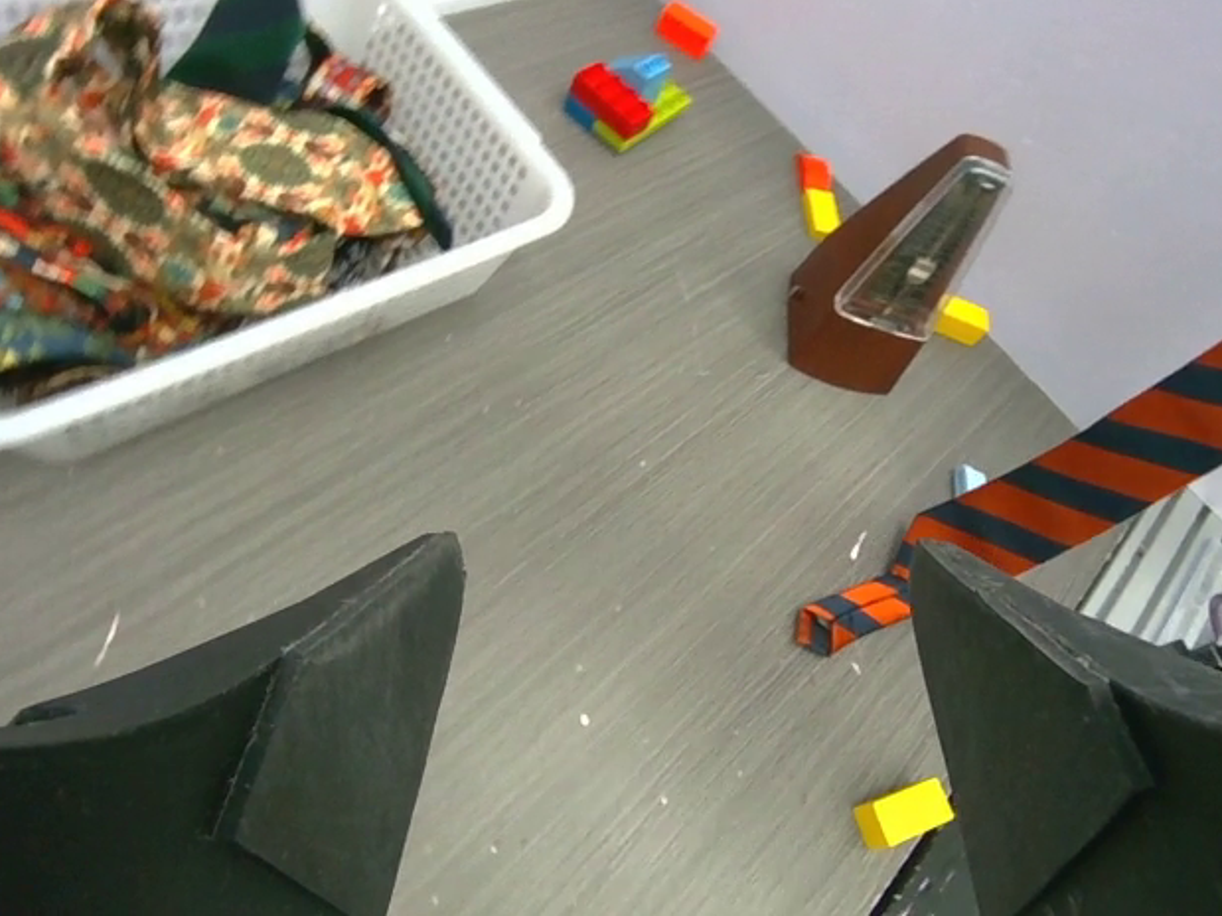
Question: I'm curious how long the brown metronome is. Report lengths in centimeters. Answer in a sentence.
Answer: From one end to the other, the brown metronome is roughly 19.5 cm.

